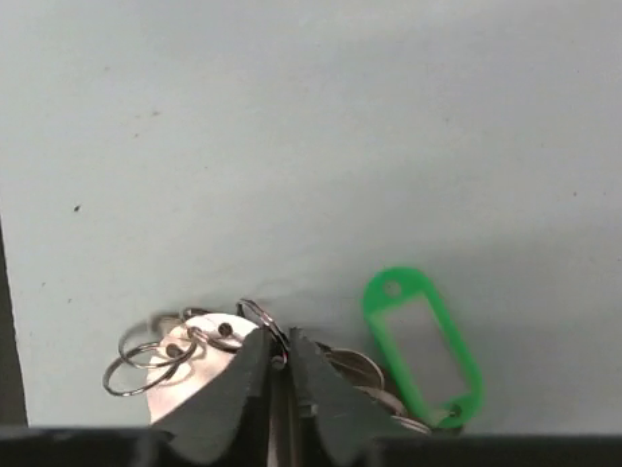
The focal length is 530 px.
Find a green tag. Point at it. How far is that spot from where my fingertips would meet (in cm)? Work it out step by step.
Where the fingertips would meet: at (279, 340), depth ≈ 14.9 cm
Green tag: at (434, 370), depth ≈ 15.6 cm
Ahead = object depth − fingertip depth = 15.6 − 14.9 = 0.7 cm
Right of the fingertips ≈ 4.6 cm
Down from the fingertips ≈ 1.0 cm
Straight-line distance = √(ahead² + right² + down²) = √(0.7² + 4.6² + 1.0²) = 4.8 cm
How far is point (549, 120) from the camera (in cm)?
16.0
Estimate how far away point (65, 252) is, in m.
0.171
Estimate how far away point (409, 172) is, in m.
0.162
